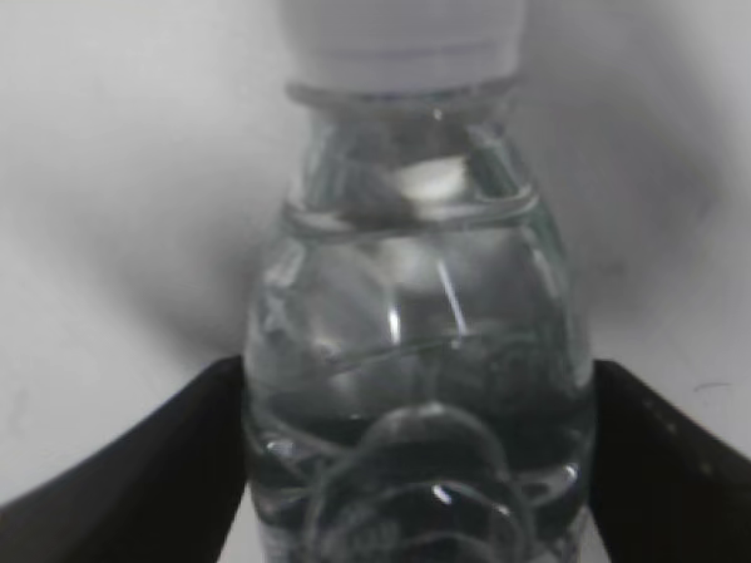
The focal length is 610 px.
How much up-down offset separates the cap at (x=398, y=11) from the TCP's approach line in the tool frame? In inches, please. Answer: Up: 2.8in.
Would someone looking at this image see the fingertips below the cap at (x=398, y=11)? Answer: Yes.
